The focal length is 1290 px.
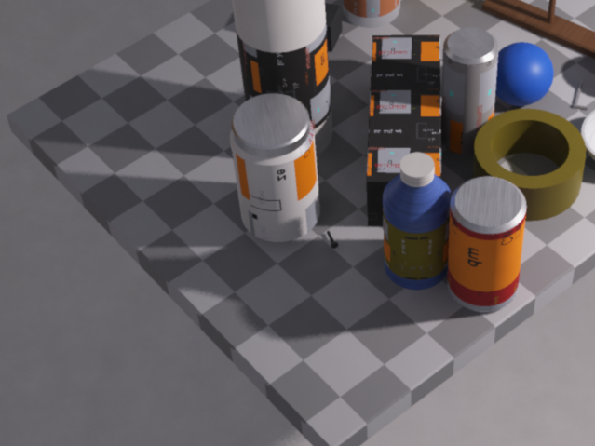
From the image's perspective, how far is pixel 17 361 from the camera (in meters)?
2.139

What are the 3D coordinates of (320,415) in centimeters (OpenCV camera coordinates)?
(2.1, 17.0, 114.7)

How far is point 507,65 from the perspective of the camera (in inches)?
52.55

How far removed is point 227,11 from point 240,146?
0.366 metres

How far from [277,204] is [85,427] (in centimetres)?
94.3

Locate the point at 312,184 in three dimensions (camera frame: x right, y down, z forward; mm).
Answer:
(14, -37, 1239)

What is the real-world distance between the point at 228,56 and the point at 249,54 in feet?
0.708

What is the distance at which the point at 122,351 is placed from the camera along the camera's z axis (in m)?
2.139

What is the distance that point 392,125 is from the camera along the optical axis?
1279mm

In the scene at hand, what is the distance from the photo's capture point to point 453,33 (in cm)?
126.1

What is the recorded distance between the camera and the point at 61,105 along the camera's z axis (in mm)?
1425

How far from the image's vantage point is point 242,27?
1.226 m

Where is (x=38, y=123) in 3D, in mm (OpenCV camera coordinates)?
(-283, -109, 1410)

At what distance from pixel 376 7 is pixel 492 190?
38.5 cm

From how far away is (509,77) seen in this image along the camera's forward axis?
4.376 feet

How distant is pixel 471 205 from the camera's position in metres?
1.133

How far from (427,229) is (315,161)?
136 mm
